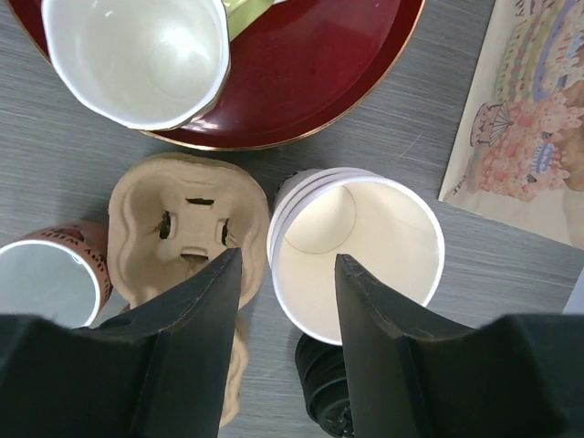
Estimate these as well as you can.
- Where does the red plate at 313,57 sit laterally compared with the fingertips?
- 0.7 in right
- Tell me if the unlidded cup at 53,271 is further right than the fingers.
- no
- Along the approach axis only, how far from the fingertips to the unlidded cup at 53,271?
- 1.8 in
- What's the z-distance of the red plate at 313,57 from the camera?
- 11.2 in
